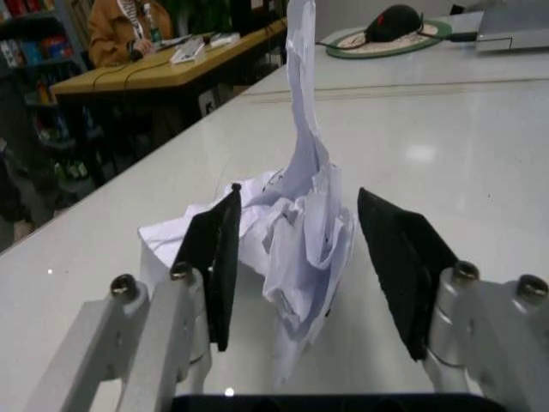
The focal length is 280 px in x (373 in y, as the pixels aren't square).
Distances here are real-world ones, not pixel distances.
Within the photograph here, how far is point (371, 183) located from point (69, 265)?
229mm

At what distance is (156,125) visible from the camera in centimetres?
176.7

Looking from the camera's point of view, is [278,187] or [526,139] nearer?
[278,187]

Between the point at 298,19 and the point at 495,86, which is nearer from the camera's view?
the point at 298,19

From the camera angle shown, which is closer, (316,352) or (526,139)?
(316,352)

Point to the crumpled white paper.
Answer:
(296, 225)

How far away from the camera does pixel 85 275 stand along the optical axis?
7.57 inches

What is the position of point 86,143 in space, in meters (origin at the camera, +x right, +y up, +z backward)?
(-1.013, 0.255, -1.483)

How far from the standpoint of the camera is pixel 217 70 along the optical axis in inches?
39.17

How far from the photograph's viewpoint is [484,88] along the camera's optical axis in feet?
0.908

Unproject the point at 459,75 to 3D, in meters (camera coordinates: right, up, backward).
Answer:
(0.211, 0.112, -0.315)

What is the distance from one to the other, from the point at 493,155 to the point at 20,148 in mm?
2416

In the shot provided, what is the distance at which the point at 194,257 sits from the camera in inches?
3.66

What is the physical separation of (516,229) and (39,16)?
8.819ft

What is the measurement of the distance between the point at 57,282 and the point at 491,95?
1.266ft

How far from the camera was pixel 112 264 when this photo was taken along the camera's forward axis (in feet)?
0.638

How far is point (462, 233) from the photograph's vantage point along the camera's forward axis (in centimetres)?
15.2

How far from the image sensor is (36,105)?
85.05 inches
